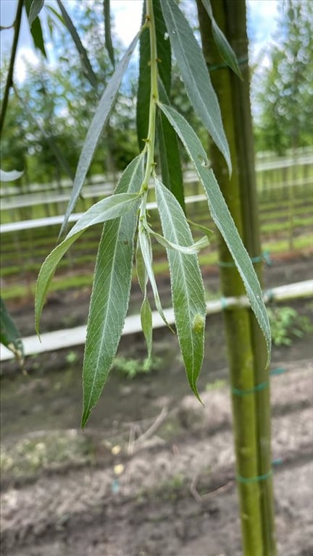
How long does the narrow lance-shaped leaf at (110, 290) measure from end to end, in mm? Roughly is fine. Number only. -> 95
how far away is the narrow lance-shaped leaf at (110, 290) from the camera in this shot
(in mm) Roughly is fine. Number only. -> 221
